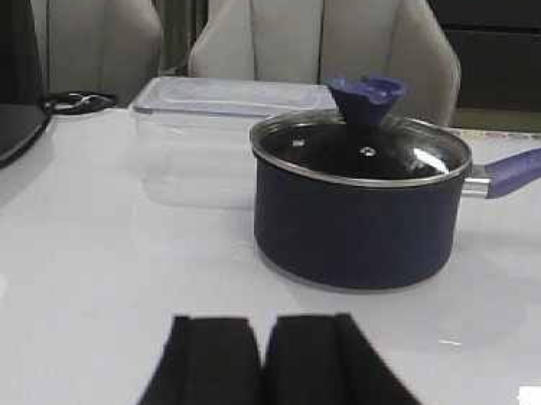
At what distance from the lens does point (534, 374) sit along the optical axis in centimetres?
45.3

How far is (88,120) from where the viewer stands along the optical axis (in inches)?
35.05

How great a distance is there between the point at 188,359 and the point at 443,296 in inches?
17.99

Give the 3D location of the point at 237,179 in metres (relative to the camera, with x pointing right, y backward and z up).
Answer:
(-0.034, -0.733, 0.024)

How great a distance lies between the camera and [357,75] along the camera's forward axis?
4.466ft

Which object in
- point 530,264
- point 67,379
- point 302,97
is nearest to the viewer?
point 67,379

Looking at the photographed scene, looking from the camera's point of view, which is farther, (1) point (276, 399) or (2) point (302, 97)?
(2) point (302, 97)

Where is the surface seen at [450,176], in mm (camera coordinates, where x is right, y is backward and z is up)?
(128, -511, 19)

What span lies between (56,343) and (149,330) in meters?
0.059

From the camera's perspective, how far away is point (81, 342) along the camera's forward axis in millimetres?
452

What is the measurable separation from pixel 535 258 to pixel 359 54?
820mm

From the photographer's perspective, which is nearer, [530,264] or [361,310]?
[361,310]

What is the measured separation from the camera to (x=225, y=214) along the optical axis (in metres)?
0.651

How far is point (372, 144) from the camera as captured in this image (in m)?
0.536

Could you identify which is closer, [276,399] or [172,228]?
[276,399]

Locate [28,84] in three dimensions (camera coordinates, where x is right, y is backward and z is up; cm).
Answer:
(-27.1, -78.3, 13.2)

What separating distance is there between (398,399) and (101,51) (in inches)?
61.16

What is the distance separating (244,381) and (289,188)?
419 millimetres

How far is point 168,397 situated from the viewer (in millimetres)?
94

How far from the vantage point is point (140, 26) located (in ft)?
4.921

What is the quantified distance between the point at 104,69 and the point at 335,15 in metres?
0.533

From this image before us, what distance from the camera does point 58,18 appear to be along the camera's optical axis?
1.566 m

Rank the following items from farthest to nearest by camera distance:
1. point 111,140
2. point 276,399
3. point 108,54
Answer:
point 108,54
point 111,140
point 276,399
